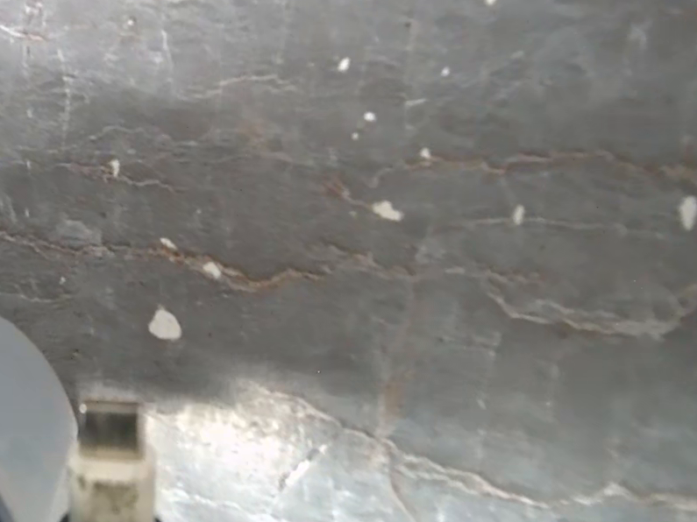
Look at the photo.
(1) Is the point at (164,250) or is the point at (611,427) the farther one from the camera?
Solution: point at (611,427)
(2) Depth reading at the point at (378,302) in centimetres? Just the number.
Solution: 14.7
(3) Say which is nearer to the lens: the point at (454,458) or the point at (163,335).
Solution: point at (163,335)
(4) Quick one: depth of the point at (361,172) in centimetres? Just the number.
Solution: 14.0
